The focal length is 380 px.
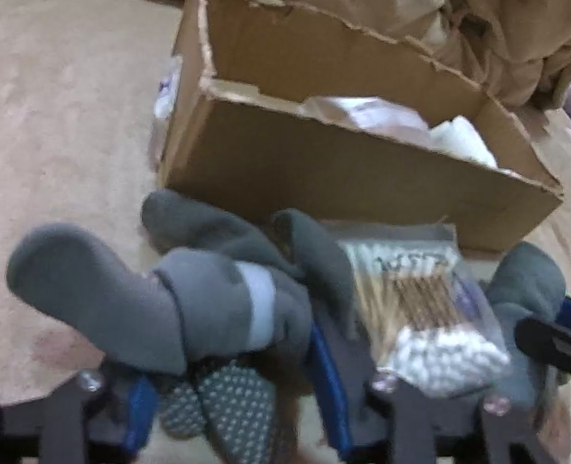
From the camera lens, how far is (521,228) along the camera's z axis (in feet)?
0.76

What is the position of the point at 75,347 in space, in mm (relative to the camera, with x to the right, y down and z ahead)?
(-72, 42, 115)

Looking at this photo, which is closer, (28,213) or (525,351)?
(28,213)

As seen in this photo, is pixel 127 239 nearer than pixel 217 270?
No

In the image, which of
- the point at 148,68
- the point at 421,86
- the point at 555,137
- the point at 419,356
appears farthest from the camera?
the point at 555,137

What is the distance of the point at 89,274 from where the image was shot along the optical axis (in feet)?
0.25

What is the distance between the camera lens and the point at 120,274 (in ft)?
0.27

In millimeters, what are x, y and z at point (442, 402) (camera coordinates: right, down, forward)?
(40, 42, 83)

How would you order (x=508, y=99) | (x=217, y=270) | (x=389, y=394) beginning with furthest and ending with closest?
(x=508, y=99)
(x=217, y=270)
(x=389, y=394)

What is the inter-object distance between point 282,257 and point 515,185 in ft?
0.47

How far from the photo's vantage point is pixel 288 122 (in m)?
0.12

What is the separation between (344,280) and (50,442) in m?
0.10

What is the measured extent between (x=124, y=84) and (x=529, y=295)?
0.868 feet

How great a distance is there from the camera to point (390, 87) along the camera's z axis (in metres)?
0.26

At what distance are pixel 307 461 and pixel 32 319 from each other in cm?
11.5

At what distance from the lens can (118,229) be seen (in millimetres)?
148

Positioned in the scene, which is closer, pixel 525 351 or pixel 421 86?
pixel 525 351

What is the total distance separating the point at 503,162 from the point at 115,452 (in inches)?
12.24

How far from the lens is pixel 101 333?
8.0 centimetres

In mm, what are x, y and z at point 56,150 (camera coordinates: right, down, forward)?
(-111, -40, 159)

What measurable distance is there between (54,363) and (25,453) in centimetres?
5.3

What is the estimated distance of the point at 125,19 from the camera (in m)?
0.26

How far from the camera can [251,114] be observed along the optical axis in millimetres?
117
